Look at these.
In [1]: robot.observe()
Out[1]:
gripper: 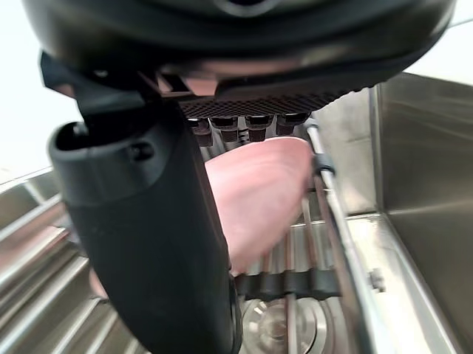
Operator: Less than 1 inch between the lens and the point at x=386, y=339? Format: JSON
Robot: {"estimate": false}
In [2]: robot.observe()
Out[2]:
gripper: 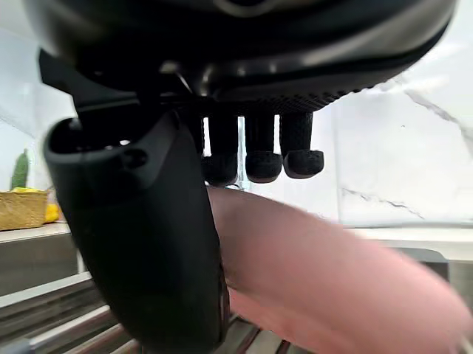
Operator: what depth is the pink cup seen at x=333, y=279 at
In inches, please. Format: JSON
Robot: {"estimate_in": 3.6}
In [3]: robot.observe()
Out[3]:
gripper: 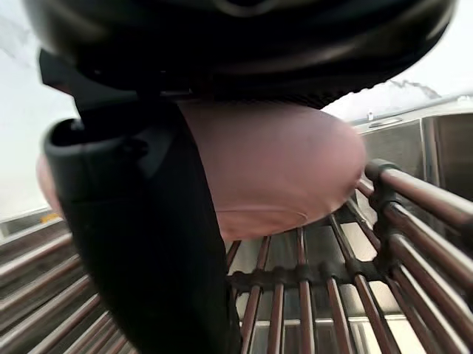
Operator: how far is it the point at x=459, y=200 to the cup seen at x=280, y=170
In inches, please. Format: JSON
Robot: {"estimate_in": 2.5}
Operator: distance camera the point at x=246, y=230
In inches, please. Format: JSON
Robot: {"estimate_in": 4.6}
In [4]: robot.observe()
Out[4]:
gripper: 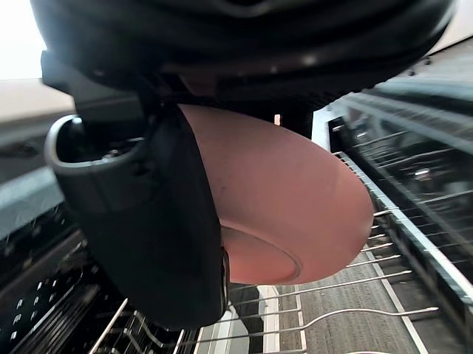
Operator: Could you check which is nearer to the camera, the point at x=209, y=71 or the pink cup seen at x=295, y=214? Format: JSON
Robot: {"estimate": "point at x=209, y=71"}
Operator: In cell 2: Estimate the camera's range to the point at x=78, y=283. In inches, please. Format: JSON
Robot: {"estimate_in": 7.4}
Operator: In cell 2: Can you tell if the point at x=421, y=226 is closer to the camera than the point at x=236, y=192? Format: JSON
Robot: {"estimate": false}
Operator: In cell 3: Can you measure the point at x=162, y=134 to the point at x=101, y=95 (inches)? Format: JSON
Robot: {"estimate_in": 0.6}
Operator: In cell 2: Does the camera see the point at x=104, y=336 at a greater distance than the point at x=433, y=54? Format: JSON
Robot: {"estimate": false}
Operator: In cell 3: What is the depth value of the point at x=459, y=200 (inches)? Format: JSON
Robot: {"estimate_in": 2.7}
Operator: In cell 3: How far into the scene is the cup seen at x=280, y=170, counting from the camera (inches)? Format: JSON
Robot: {"estimate_in": 4.2}
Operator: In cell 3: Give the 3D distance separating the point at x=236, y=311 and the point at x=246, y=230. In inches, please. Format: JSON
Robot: {"estimate_in": 1.5}
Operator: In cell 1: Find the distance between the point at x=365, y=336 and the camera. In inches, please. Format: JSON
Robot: {"estimate_in": 3.0}
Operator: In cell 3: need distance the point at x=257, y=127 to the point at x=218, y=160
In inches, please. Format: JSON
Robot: {"estimate_in": 0.8}
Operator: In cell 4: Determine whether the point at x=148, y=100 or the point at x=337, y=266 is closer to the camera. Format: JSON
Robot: {"estimate": "point at x=148, y=100"}
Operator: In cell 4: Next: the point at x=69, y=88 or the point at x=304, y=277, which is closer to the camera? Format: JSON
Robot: {"estimate": "point at x=69, y=88"}
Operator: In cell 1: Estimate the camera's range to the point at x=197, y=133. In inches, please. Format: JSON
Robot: {"estimate_in": 5.3}
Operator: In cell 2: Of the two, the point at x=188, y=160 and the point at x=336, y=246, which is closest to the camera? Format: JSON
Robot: {"estimate": "point at x=188, y=160"}
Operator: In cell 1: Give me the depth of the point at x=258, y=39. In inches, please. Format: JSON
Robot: {"estimate_in": 1.7}
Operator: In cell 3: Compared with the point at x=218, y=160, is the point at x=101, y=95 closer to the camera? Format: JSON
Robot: {"estimate": true}
